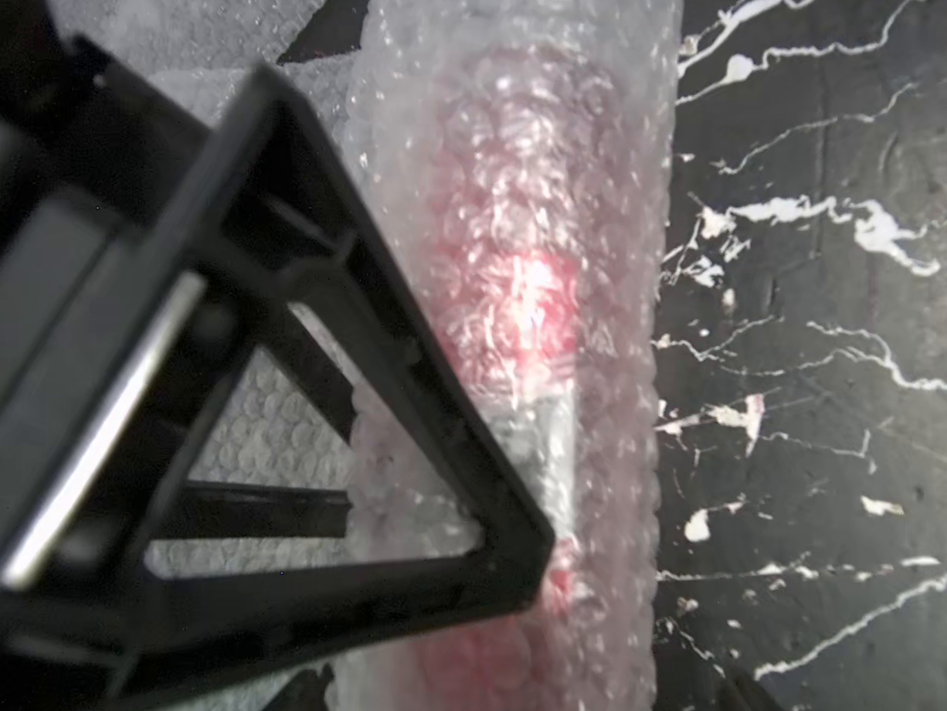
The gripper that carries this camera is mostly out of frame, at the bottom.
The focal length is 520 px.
Prompt: Which way must you shift to be aligned with the bubble wrap at (x=167, y=7): left or right?
Response: left

Prompt: According to the camera on the gripper, do we move up or down to point at the bubble wrap at (x=167, y=7)?
Response: up

